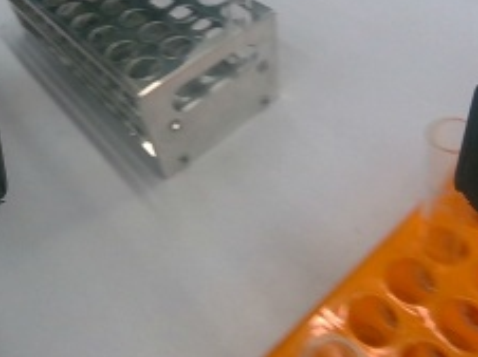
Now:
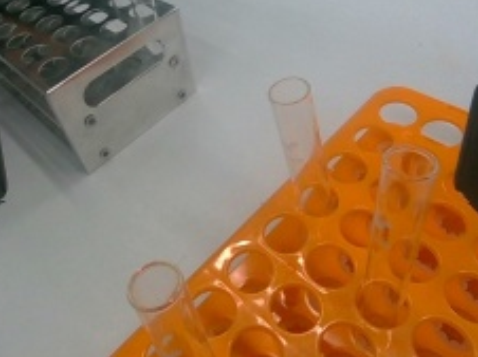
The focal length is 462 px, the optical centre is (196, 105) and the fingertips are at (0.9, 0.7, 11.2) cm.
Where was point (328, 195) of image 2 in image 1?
[458, 241]
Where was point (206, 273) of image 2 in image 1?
[318, 315]
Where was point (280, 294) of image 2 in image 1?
[407, 350]
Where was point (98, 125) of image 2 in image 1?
[182, 130]
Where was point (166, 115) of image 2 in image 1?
[246, 121]
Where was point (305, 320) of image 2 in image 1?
out of view
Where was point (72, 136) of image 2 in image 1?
[157, 141]
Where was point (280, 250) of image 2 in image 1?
[406, 299]
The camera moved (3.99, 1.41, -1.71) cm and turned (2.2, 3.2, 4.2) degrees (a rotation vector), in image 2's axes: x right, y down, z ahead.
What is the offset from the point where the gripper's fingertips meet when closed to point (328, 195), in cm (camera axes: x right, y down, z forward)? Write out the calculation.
Same point in image 1: (458, 241)
Lens distortion: small
Without the rotation = (458, 241) rotated by (-2.2, -3.2, -4.2) degrees = (437, 238)
Parallax in x = 437 - 328 = 109 px
Pixels from centre = 437 - 196 = 241 px
Depth = (focal length * move right - pixels from centre * move ahead) / parallax = (462 * 3.99 - 241 * (-1.71)) / 109 = (1843.38 - (-412.11)) / 109 = 2255.49 / 109 = 20.7 cm
Right of the camera = (x - centre x) * depth / focal length = (328 - 196) * 20.7 / 462 = 5.9 cm
Down from the camera = (y - centre y) * depth / focal length = (195 - 105) * 20.7 / 462 = 4.0 cm
Offset = (right, down, depth) - fingertips = (5.9, 4.0, 20.7) - (0.9, 0.7, 11.2) = (5.0, 3.3, 9.5) cm
Between the fingers? no
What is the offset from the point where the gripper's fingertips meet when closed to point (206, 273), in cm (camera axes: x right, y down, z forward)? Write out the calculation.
Same point in image 1: (318, 315)
Lens distortion: small
Without the rotation = (318, 315) rotated by (-2.2, -3.2, -4.2) degrees = (308, 325)
Parallax in x = 308 - 206 = 102 px
Pixels from centre = 308 - 196 = 112 px
Depth = (focal length * move right - pixels from centre * move ahead) / parallax = (462 * 3.99 - 112 * (-1.71)) / 102 = (1843.38 - (-191.52)) / 102 = 2034.9 / 102 = 19.9 cm
Right of the camera = (x - centre x) * depth / focal length = (206 - 196) * 19.9 / 462 = 0.4 cm
Down from the camera = (y - centre y) * depth / focal length = (273 - 105) * 19.9 / 462 = 7.2 cm
Offset = (right, down, depth) - fingertips = (0.4, 7.2, 19.9) - (0.9, 0.7, 11.2) = (-0.5, 6.5, 8.7) cm
Between the fingers? no
